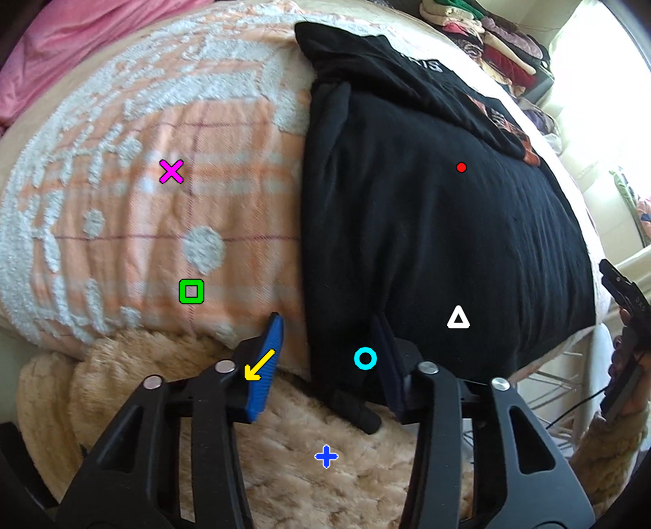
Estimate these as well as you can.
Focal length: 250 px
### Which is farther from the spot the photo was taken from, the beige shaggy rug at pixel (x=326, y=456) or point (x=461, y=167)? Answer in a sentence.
Point (x=461, y=167) is the more distant one.

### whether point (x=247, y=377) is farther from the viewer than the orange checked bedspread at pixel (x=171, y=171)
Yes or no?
no

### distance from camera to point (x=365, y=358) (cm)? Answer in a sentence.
It's about 12.6 centimeters away.

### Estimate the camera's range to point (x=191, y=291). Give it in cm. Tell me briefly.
Roughly 11.0 centimeters from the viewpoint.

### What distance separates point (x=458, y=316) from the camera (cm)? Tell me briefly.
13.7 centimeters from the camera.

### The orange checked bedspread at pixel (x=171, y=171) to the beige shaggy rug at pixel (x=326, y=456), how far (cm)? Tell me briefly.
Just about 17.7 centimeters.

